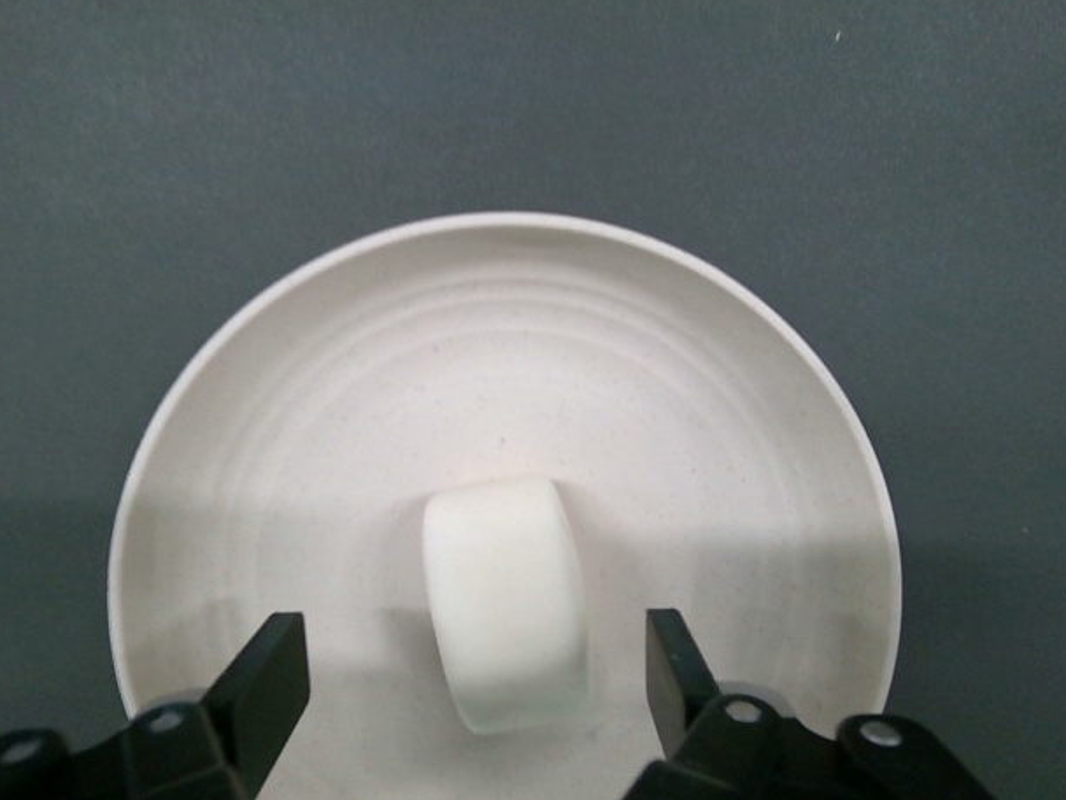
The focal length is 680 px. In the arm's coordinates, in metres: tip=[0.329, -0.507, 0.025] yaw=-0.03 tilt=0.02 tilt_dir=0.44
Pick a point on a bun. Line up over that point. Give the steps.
Bun: at (502, 606)
Spot straight below the gripper: (478, 657)
Gap right in the picture ≈ 0.006 m
Gap up in the picture ≈ 0.012 m
Picture right, in the arm's axes = (cos(yaw), sin(yaw)) = (cos(-0.03), sin(-0.03)) = (1.000, -0.030)
Picture up, in the arm's axes = (-sin(yaw), cos(yaw)) = (0.030, 1.000)
Move = gap right · picture right + gap up · picture up = 0.006 · (1.000, -0.030) + 0.012 · (0.030, 1.000) = (0.006, 0.012) m
Target = tip + move = (0.329, -0.507) + (0.006, 0.012) = (0.335, -0.495) m
Distance to move = √(0.006² + 0.012²) = 0.013 m
Lined up to begin with (within 0.02 m)? 0.013 < 0.02, so yes
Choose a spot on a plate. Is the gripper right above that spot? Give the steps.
Plate: at (305, 418)
Spot straight below the gripper: (478, 657)
Gap right in the picture ≈ -0.046 m
Gap up in the picture ≈ 0.058 m
Picture right, in the arm's axes = (cos(yaw), sin(yaw)) = (cos(-0.03), sin(-0.03)) = (1.000, -0.030)
Picture up, in the arm's axes = (-sin(yaw), cos(yaw)) = (0.030, 1.000)
Move = gap right · picture right + gap up · picture up = -0.046 · (1.000, -0.030) + 0.058 · (0.030, 1.000) = (-0.044, 0.059) m
Target = tip + move = (0.329, -0.507) + (-0.044, 0.059) = (0.285, -0.448) m
Distance to move = √((-0.044)² + 0.059²) = 0.074 m
Lined up (within 0.02 m)? 0.074 ≥ 0.02, so no
